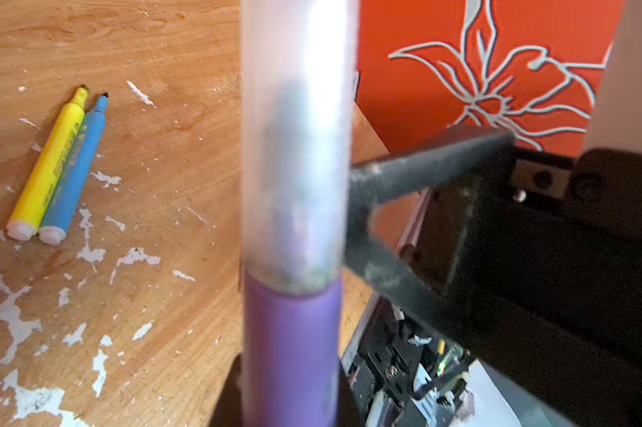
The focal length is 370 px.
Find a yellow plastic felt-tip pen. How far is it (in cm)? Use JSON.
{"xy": [34, 199], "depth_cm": 23.0}
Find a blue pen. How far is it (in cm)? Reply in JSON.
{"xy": [56, 222], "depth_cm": 23.1}
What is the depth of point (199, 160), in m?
0.347
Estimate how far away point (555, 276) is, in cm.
11.0
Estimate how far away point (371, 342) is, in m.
0.379
